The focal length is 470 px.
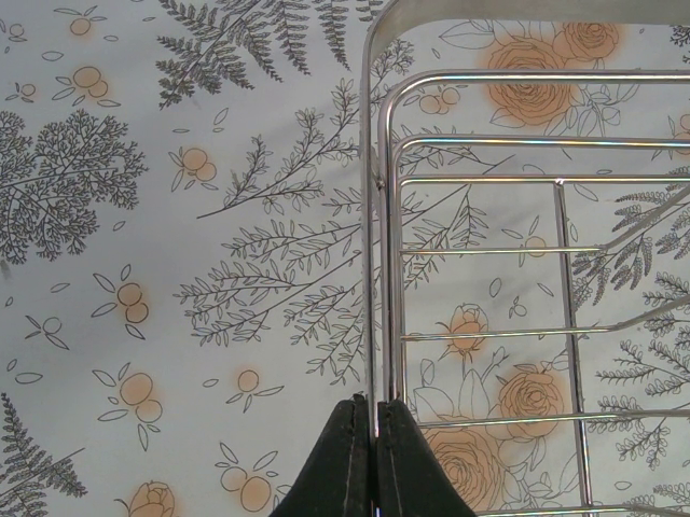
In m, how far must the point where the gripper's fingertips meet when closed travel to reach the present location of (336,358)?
0.093

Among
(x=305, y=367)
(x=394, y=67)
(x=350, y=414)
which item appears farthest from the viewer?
(x=394, y=67)

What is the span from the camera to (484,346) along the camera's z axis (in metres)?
0.190

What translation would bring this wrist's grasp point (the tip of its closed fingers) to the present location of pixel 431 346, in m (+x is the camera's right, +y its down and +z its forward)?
(0.030, 0.002, 0.095)

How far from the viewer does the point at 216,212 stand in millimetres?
195

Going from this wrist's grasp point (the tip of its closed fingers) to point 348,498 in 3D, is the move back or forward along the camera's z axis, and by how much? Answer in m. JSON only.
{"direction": "back", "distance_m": 0.034}

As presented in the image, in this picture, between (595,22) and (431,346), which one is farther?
(595,22)

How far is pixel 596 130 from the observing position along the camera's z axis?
0.207 metres

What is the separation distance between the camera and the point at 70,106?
201 mm

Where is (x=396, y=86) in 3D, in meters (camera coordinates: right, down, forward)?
(0.022, -0.075, 0.201)

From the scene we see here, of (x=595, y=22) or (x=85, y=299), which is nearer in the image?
(x=85, y=299)

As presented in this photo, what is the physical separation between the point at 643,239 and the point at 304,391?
6.31 inches

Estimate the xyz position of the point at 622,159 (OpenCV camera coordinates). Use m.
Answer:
(0.125, -0.044, 0.205)

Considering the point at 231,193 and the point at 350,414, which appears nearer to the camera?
the point at 350,414

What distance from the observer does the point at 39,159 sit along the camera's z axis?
0.196 m

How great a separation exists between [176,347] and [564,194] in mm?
176

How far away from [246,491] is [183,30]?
19.5cm

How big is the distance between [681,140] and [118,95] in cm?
25.3

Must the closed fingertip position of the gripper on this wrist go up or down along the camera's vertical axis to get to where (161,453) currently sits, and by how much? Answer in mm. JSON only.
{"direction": "down", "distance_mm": 41}

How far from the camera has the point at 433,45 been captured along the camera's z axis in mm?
211

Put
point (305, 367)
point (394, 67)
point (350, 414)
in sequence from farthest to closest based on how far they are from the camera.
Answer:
point (394, 67) → point (305, 367) → point (350, 414)

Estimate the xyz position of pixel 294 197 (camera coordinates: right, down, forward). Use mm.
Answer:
(-21, -26, 197)

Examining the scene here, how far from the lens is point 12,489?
0.578 ft

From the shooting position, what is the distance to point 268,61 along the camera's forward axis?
207 mm

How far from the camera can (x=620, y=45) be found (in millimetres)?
214

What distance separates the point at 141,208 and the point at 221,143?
0.042 meters

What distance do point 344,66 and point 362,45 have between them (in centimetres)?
1.3
